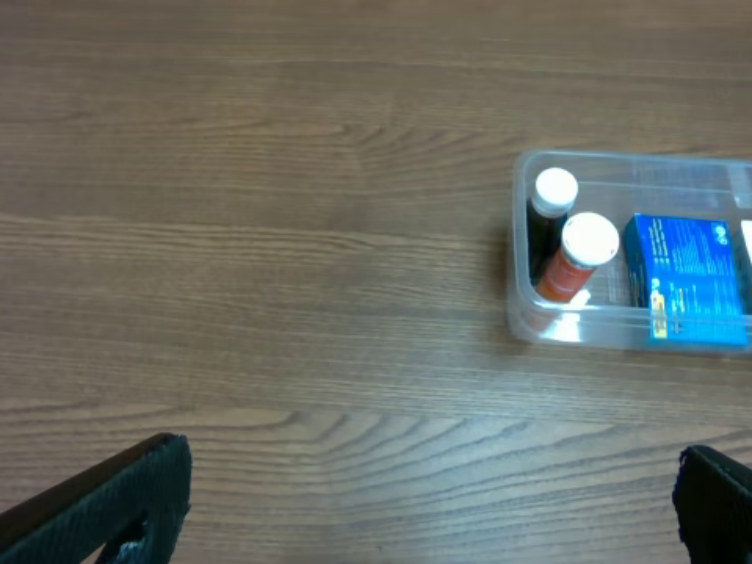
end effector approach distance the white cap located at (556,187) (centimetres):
27.2
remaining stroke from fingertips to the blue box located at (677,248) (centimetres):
32.5
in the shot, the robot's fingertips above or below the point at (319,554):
above
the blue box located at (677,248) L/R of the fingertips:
right
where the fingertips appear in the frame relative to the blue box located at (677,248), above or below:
below
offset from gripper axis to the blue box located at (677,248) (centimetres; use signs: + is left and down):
(-20.5, 8.8)
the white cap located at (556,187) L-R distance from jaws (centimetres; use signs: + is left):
-8.5
